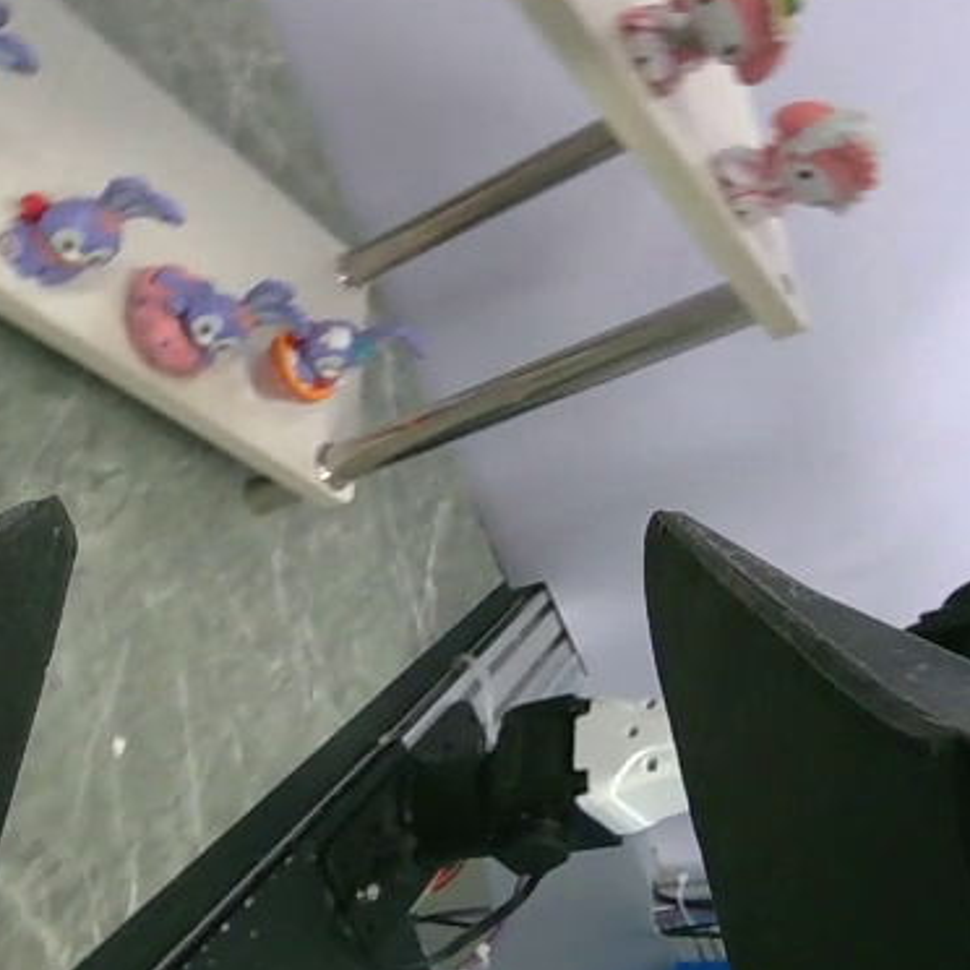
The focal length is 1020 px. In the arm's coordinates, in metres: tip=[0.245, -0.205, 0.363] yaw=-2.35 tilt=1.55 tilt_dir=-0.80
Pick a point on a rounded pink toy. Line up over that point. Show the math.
Rounded pink toy: at (822, 162)
Where the gripper would land: left of the image
Error right in the image: about 0.217 m
Error up in the image: about 0.256 m
Image right, in the arm's axes = (cos(yaw), sin(yaw)) = (cos(-2.35), sin(-2.35)) = (-0.703, -0.711)
Image up, in the arm's axes = (-sin(yaw), cos(yaw)) = (0.711, -0.703)
Move = error right * image right + error up * image up = 0.217 * (-0.703, -0.711) + 0.256 * (0.711, -0.703) = (0.029, -0.334) m
Goal = tip + move = (0.245, -0.205) + (0.029, -0.334) = (0.274, -0.539) m
Distance to move = sqrt(0.029^2 + (-0.334)^2) = 0.335 m
Lined up to begin with (within 0.02 m)? 0.335 >= 0.02, so no
